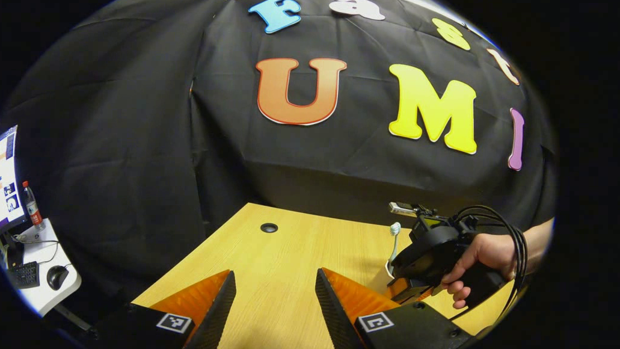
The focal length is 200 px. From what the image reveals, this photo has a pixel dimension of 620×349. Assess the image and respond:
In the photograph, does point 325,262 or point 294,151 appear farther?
point 294,151

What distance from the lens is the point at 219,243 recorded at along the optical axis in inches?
17.17

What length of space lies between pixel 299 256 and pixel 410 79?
0.718 m

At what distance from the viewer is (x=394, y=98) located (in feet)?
1.822

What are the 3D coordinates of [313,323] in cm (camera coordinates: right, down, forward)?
(2.0, 29.3, 24.3)

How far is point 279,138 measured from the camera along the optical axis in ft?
2.086

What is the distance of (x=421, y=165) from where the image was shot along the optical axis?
576 millimetres

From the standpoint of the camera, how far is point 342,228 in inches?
24.12

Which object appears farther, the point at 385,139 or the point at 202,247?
the point at 385,139

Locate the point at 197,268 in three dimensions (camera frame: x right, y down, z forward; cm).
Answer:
(-24.3, 23.3, 32.2)

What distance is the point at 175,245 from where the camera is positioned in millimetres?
592

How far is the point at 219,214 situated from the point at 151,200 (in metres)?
0.300

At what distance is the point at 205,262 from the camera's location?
35.0 centimetres

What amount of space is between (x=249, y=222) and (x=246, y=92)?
521 mm

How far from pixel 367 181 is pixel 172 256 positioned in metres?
0.835

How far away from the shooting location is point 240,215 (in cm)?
61.1

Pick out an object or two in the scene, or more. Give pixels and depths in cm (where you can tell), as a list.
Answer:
- side desk (46, 275)
- wooden table (287, 251): 45.7 cm
- toothbrush (394, 239)
